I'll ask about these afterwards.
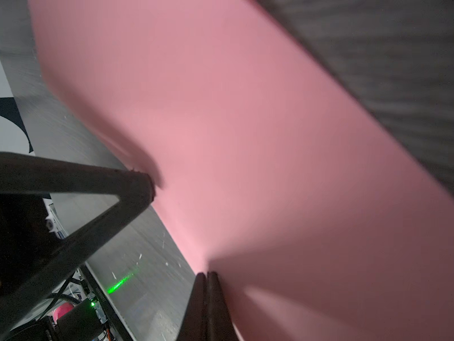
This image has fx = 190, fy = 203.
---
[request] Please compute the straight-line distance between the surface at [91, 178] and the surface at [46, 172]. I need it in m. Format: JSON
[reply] {"value_m": 0.015}
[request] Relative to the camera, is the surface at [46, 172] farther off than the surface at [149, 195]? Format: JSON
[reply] {"value": false}
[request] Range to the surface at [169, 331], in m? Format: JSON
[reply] {"value_m": 0.160}
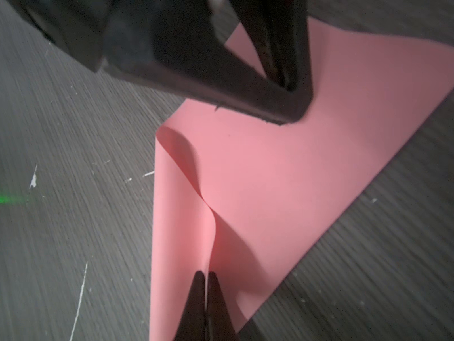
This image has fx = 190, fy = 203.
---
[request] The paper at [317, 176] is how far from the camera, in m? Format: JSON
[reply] {"value_m": 0.088}
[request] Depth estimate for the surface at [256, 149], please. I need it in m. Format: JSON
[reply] {"value_m": 0.097}
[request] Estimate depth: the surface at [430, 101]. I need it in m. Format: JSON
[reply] {"value_m": 0.081}
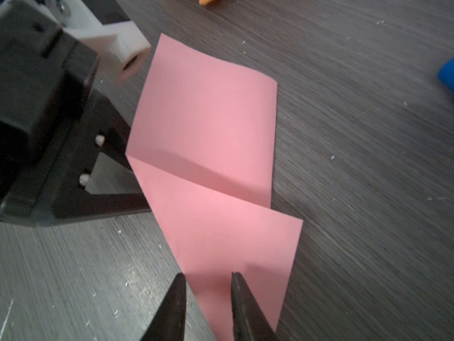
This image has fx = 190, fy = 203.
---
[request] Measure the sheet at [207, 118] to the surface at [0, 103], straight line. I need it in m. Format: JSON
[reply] {"value_m": 0.117}
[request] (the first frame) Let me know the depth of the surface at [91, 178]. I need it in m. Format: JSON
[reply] {"value_m": 0.074}
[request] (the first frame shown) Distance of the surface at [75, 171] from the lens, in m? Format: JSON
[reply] {"value_m": 0.072}
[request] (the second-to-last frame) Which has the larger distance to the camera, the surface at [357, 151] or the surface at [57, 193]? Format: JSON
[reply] {"value": "surface at [57, 193]"}
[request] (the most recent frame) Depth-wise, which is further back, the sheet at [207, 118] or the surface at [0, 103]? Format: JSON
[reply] {"value": "sheet at [207, 118]"}
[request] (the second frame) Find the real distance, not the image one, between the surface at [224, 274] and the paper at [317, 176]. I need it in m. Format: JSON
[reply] {"value_m": 0.061}
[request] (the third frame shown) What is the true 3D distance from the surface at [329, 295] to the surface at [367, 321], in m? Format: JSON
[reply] {"value_m": 0.020}
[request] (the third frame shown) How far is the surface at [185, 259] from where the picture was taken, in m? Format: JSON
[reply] {"value_m": 0.103}
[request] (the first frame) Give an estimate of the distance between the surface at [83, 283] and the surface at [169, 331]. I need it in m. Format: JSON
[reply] {"value_m": 0.297}
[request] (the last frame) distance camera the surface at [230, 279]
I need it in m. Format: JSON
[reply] {"value_m": 0.106}
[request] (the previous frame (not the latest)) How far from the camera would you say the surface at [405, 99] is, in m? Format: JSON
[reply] {"value_m": 0.083}
